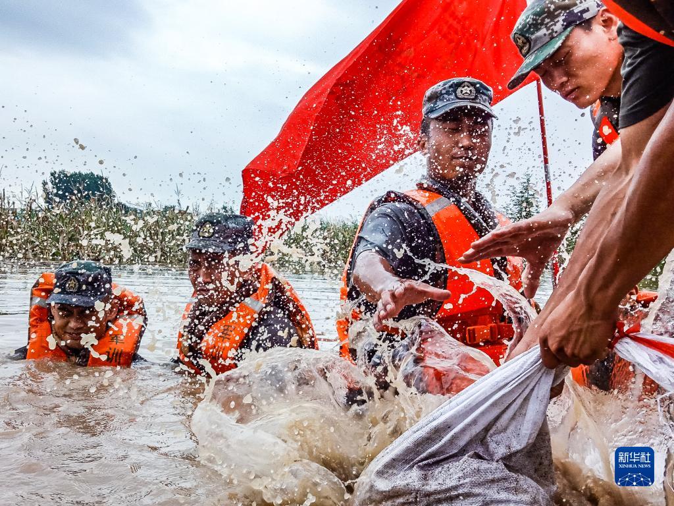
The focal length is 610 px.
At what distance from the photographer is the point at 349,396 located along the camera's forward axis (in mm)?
3070

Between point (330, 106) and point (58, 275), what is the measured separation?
8.84 ft

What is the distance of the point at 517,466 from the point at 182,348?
3.65m

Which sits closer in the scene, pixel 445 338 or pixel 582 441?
pixel 582 441

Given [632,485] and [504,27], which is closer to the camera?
[632,485]

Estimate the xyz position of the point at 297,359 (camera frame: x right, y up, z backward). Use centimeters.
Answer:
(-21, -56, -320)

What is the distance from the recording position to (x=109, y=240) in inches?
582

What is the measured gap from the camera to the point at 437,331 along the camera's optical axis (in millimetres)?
2812

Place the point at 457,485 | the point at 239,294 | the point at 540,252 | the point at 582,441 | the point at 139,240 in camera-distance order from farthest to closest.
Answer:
the point at 139,240 → the point at 239,294 → the point at 540,252 → the point at 582,441 → the point at 457,485

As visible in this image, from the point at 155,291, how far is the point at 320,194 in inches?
75.3

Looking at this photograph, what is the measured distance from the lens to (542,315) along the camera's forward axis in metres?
1.94

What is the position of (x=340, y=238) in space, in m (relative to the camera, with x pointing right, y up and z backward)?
(0.10, 0.37, -16.02)

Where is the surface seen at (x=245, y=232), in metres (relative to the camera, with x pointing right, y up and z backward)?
(-0.72, 0.16, -4.73)

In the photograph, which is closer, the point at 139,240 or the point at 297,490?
the point at 297,490

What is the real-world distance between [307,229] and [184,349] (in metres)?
9.39

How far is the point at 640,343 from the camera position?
1.64 metres

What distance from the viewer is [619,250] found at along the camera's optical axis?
143 centimetres

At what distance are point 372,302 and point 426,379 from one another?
436 mm

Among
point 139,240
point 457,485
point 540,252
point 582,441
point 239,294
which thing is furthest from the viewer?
point 139,240

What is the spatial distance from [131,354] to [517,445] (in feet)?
13.6

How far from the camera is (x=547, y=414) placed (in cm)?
198

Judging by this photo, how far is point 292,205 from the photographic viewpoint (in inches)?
190

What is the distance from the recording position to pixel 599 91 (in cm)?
284
